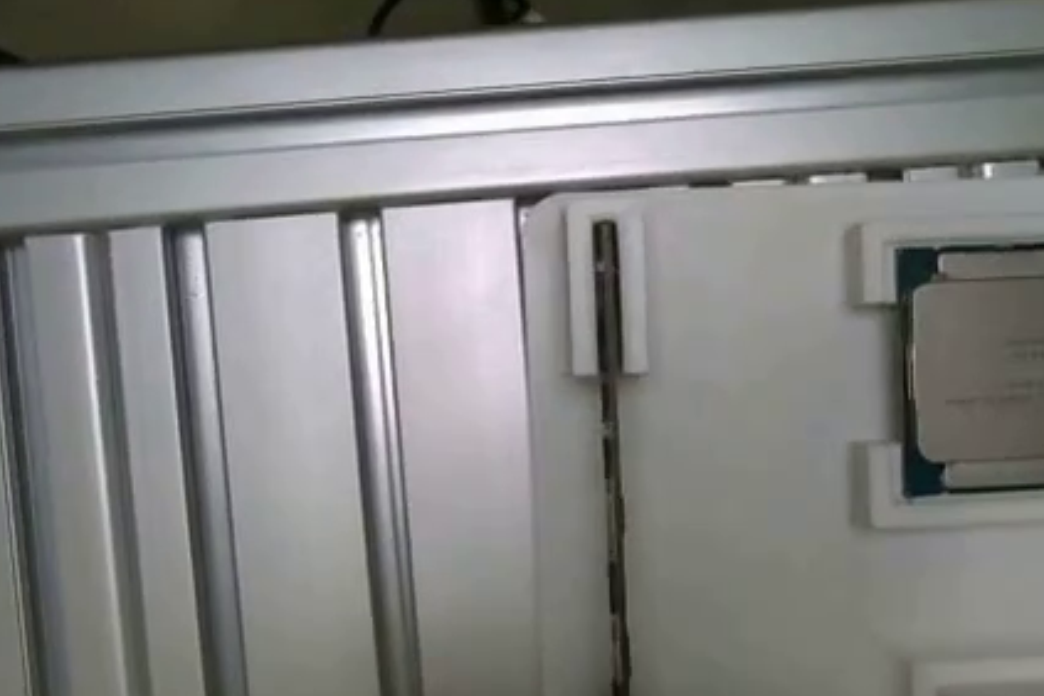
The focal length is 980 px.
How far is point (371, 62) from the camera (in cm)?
21.7
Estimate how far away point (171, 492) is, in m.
0.219
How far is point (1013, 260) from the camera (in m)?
0.202
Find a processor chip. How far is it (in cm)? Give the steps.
Pixel: (1005, 319)
Opposite edges: (1002, 248), (1010, 490)
Size in the image = sqrt((1010 - 1002)^2 + (490 - 248)^2) = 242 px
Physical size ≈ 5.1 cm
Depth = focal length * physical size / size in the image = 980 * 5.1 / 242 = 20.7 cm
